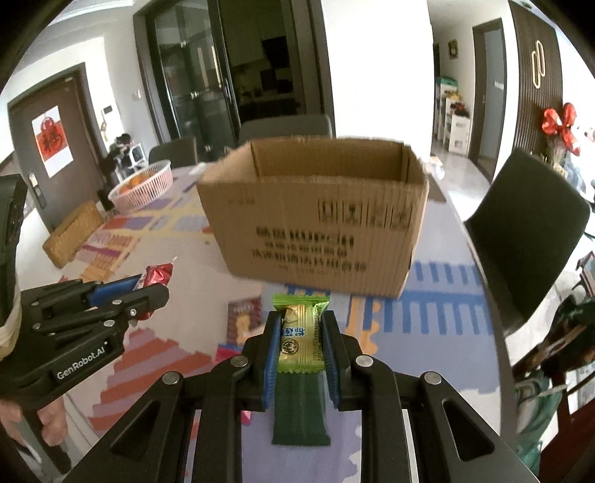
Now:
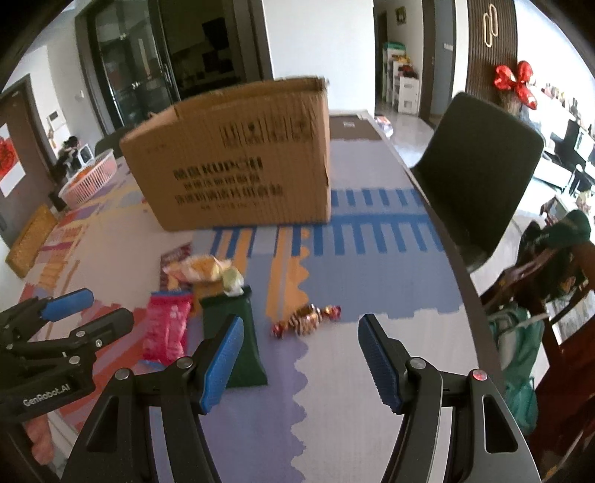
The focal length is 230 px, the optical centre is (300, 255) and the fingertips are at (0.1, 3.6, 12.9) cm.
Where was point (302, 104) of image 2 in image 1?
[407, 198]
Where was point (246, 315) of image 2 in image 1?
[317, 378]
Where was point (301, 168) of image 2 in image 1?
[390, 253]
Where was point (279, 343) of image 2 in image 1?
[344, 413]
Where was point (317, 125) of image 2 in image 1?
[415, 218]
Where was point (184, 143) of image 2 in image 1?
[274, 205]
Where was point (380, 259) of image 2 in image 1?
[440, 341]
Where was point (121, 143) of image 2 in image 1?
[197, 183]
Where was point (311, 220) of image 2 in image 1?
[384, 295]
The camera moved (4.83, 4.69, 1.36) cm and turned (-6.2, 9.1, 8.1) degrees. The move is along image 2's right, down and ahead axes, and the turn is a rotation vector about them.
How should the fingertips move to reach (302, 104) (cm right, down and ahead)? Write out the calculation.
Same point in image 1: (407, 198)
Lens distortion: too large to triangulate
Depth by eye: about 15.5 cm
Right of the camera: about 0.1 cm
Down from the camera: about -12.1 cm
Offset = (right, down, depth) - fingertips = (0.1, -12.1, 15.5) - (0.1, 3.6, 12.9) = (0.0, -15.7, 2.6) cm
Between the fingers? no
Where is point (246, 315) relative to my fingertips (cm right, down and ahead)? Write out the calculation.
Same point in image 1: (317, 378)
Lens distortion: too large to triangulate
Depth by eye: about 19.1 cm
Right of the camera: about -4.7 cm
Down from the camera: about 5.2 cm
Offset = (right, down, depth) - fingertips = (-4.7, 5.2, 19.1) - (0.1, 3.6, 12.9) = (-4.8, 1.6, 6.2) cm
Between the fingers? no
